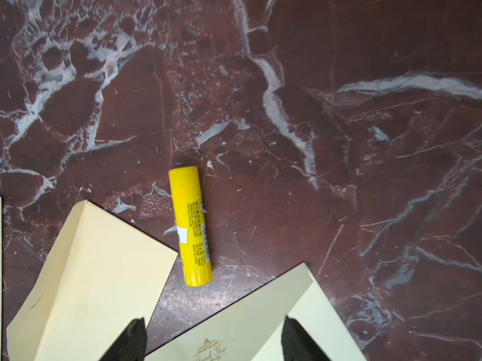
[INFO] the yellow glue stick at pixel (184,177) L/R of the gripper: left
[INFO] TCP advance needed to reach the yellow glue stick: 0.119 m
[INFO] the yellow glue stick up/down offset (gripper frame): up 0.017 m
